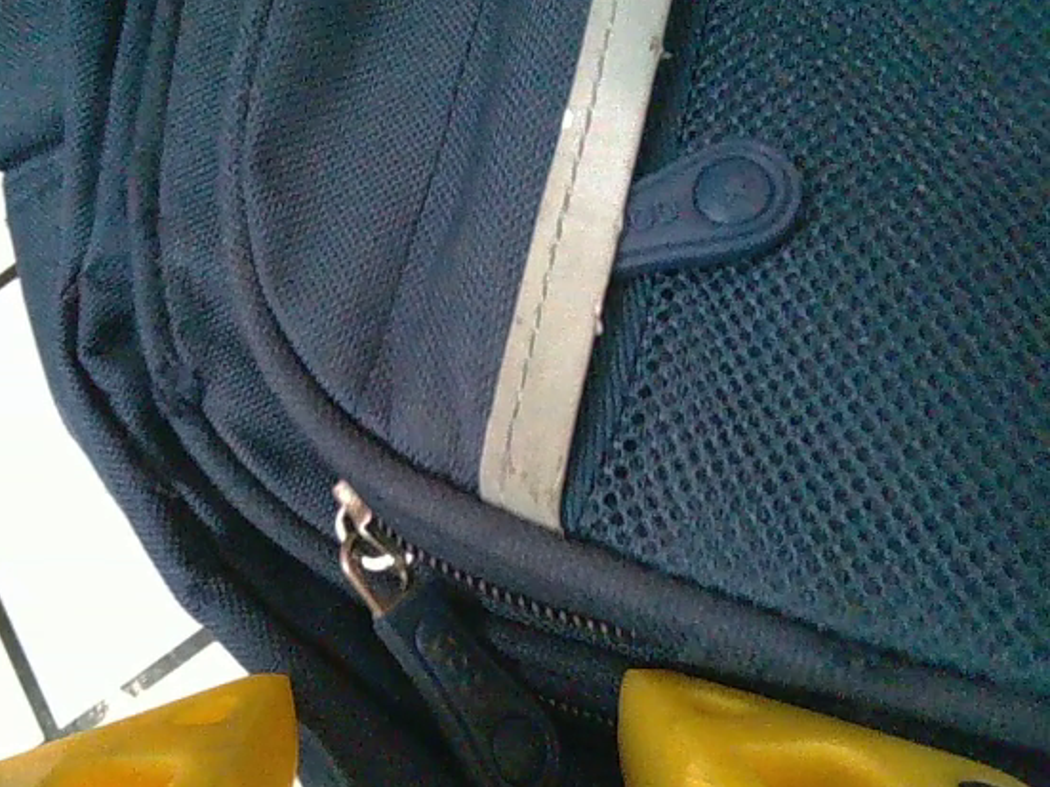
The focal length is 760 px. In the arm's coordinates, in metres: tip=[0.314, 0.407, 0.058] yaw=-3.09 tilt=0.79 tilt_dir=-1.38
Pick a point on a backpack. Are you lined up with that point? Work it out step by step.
Backpack: at (578, 321)
Spot straight below the gripper: (456, 710)
Gap right in the picture ≈ 0.017 m
Gap up in the picture ≈ 0.038 m
Picture right, in the arm's axes = (cos(yaw), sin(yaw)) = (cos(-3.09), sin(-3.09)) = (-0.999, -0.052)
Picture up, in the arm's axes = (-sin(yaw), cos(yaw)) = (0.052, -0.999)
Move = gap right · picture right + gap up · picture up = 0.017 · (-0.999, -0.052) + 0.038 · (0.052, -0.999) = (-0.015, -0.039) m
New position = tip + move = (0.314, 0.407) + (-0.015, -0.039) = (0.299, 0.368) m
Distance to move = √((-0.015)² + (-0.039)²) = 0.042 m
Lined up (within 0.02 m)? 0.042 ≥ 0.02, so no
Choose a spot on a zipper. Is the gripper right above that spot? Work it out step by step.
Zipper: at (498, 728)
Spot straight below the gripper: (456, 710)
Gap right in the picture ≈ 0.006 m
Gap up in the picture ≈ -0.002 m
Picture right, in the arm's axes = (cos(yaw), sin(yaw)) = (cos(-3.09), sin(-3.09)) = (-0.999, -0.052)
Picture up, in the arm's axes = (-sin(yaw), cos(yaw)) = (0.052, -0.999)
Move = gap right · picture right + gap up · picture up = 0.006 · (-0.999, -0.052) + (-0.002) · (0.052, -0.999) = (-0.006, 0.002) m
New position = tip + move = (0.314, 0.407) + (-0.006, 0.002) = (0.308, 0.409) m
Distance to move = √((-0.006)² + 0.002²) = 0.006 m
Lined up (within 0.02 m)? 0.006 < 0.02, so yes
